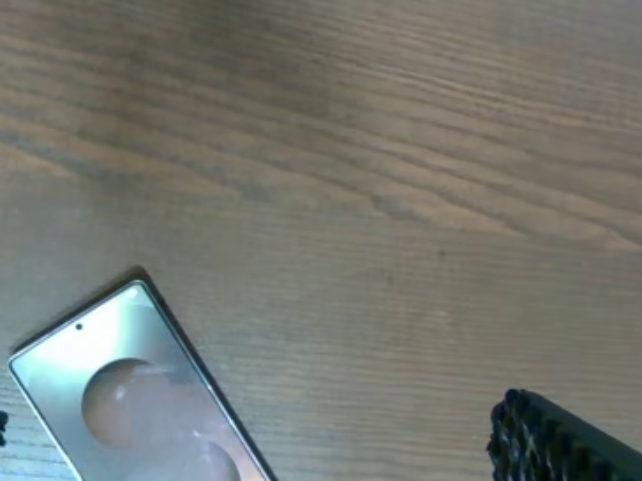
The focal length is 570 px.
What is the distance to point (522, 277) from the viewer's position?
1.234ft

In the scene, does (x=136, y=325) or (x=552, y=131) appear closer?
(x=136, y=325)

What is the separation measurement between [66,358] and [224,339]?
82mm

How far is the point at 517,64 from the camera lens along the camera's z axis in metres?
0.39

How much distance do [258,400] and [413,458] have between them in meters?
0.10

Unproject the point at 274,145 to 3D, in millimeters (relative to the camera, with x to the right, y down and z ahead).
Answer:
(-27, -54, 325)

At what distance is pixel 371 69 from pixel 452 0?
7.7 cm

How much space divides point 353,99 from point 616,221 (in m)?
0.20

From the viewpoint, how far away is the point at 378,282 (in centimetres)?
34.1

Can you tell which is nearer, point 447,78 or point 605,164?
point 447,78

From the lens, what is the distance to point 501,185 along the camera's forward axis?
37.6cm

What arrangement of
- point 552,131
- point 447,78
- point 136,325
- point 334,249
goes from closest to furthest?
point 136,325
point 334,249
point 447,78
point 552,131

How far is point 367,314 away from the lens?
1.107 ft

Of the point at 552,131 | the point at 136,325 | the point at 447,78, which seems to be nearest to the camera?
the point at 136,325

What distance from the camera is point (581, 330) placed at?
0.39 meters

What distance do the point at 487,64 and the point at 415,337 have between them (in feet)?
0.59

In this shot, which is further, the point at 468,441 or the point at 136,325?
the point at 468,441

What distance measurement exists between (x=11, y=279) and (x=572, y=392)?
0.34 meters

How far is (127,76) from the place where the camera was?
0.30 meters

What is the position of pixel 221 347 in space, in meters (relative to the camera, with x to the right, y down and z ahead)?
(-0.054, 0.058, 0.306)

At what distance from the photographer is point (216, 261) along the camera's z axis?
12.14 inches

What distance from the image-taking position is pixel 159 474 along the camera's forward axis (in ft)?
0.95

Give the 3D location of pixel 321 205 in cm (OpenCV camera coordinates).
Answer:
(-0.1, -2.0, 33.2)
